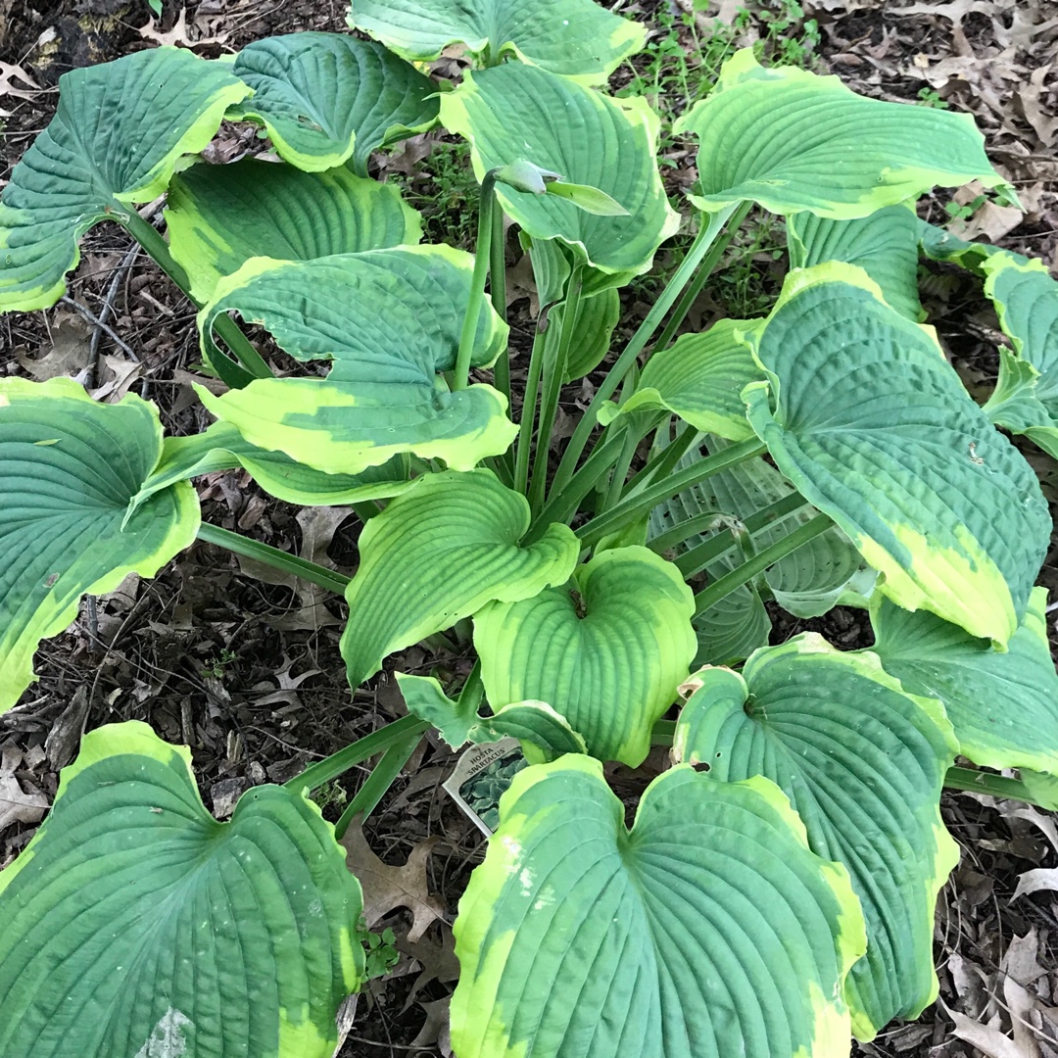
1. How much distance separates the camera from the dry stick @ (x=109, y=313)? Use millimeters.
1128 millimeters
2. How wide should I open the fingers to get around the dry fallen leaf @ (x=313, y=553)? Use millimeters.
82 millimeters
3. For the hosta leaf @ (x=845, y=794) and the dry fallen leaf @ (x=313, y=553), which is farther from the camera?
The dry fallen leaf
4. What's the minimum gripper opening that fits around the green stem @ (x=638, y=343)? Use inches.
0.5 inches
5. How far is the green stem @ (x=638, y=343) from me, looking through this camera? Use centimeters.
89.4 centimeters
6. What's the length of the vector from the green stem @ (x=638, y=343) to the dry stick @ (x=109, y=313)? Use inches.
22.1 inches
